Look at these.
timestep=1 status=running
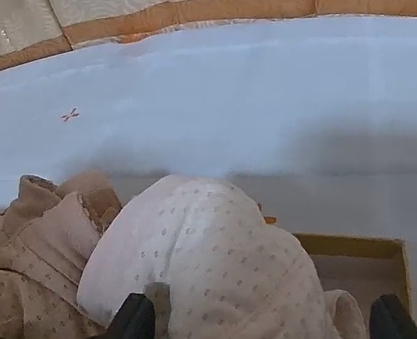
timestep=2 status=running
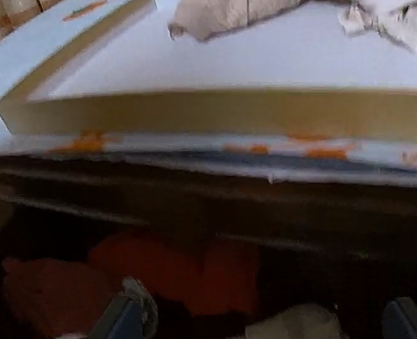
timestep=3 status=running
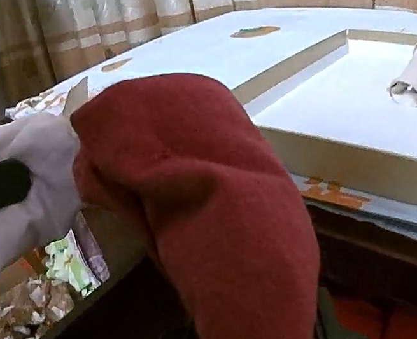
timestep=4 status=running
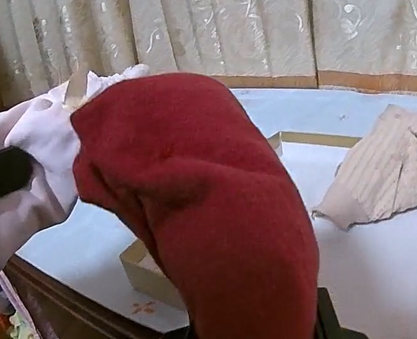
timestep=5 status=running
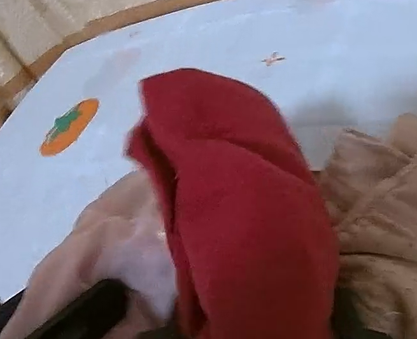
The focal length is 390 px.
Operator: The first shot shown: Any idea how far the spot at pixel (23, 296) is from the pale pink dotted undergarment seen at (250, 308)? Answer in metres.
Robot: 0.091
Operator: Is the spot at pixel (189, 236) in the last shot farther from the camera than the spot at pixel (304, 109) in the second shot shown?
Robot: No
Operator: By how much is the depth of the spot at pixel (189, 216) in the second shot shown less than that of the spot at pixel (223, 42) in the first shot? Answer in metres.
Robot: 0.175
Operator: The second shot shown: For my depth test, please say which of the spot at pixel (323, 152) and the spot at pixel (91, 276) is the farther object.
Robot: spot at pixel (91, 276)
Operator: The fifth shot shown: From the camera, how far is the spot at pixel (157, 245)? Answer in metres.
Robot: 0.144
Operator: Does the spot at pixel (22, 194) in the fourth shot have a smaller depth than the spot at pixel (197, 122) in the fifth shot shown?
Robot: No
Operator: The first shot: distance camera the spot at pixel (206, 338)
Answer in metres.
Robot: 0.100
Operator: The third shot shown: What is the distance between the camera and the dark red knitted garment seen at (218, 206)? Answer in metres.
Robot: 0.086
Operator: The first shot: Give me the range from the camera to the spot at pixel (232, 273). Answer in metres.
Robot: 0.110
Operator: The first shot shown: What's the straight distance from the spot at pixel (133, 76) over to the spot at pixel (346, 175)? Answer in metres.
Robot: 0.245
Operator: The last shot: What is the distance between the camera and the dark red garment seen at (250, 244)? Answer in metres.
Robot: 0.081
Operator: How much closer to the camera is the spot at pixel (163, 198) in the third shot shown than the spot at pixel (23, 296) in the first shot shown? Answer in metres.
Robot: 0.044
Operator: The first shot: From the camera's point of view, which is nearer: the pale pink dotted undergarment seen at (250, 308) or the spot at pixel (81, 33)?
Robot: pale pink dotted undergarment seen at (250, 308)
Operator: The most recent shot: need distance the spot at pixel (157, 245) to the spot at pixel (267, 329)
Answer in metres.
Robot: 0.075
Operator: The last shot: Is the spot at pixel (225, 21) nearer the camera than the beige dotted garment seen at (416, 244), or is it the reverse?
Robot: beige dotted garment seen at (416, 244)
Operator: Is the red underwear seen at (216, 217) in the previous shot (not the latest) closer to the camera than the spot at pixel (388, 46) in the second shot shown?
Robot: Yes
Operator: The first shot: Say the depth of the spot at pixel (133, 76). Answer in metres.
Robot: 0.379
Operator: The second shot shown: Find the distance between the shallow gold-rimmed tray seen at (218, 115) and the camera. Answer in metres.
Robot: 0.190
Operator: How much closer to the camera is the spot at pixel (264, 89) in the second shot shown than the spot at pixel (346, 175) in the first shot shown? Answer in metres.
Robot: 0.043
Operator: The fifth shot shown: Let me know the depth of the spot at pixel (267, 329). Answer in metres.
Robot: 0.076
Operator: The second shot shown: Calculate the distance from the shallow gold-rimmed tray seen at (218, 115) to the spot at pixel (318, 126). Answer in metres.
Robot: 0.049
